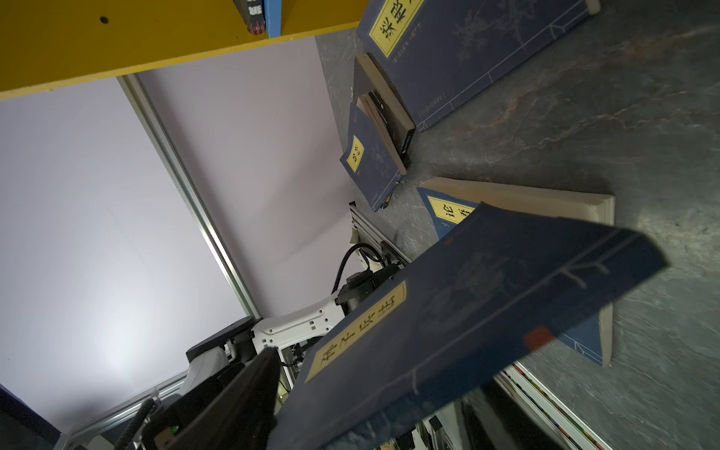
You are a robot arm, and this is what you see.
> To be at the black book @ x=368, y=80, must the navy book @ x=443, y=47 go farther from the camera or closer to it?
farther
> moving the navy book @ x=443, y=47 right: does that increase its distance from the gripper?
yes
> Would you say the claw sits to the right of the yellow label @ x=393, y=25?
no
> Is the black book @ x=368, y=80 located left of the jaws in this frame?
no
